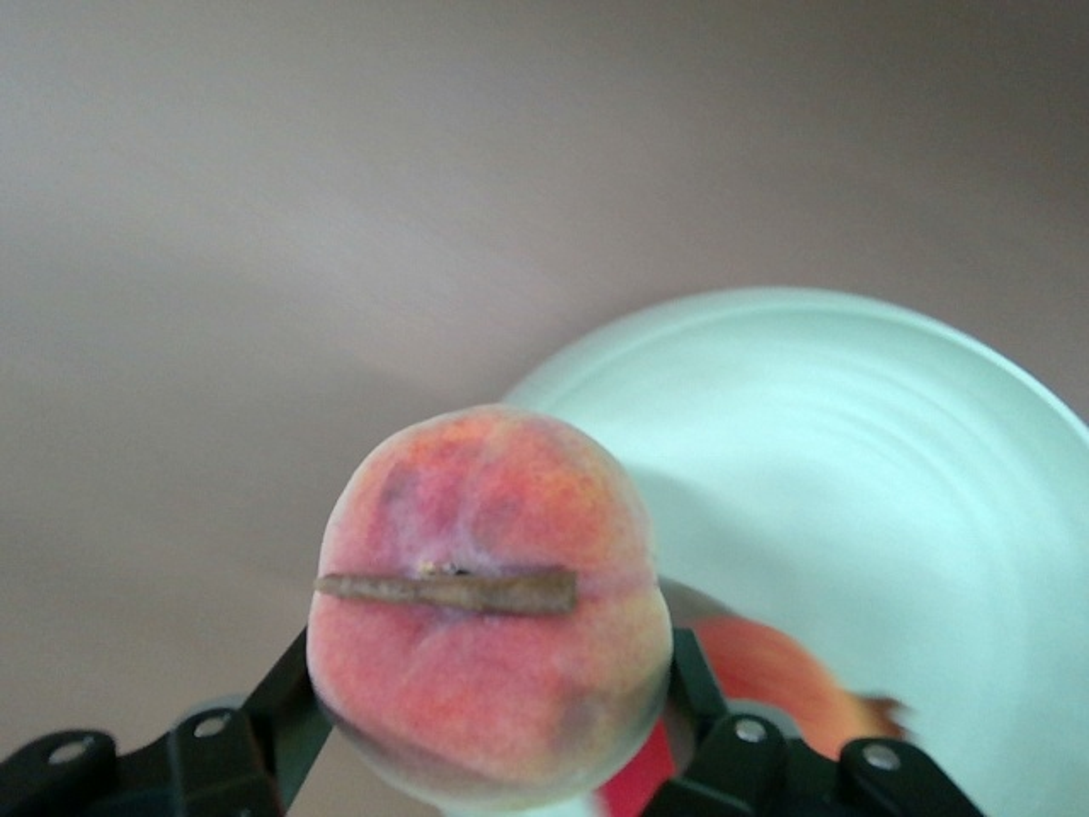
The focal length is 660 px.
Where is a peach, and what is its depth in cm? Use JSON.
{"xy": [485, 596], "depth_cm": 12.3}
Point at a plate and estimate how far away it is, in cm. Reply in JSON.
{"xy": [849, 443], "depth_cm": 22.4}
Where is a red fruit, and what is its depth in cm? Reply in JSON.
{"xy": [775, 673], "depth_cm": 18.6}
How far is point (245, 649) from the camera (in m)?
0.248
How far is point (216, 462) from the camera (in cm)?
24.7
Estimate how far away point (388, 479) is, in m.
0.137
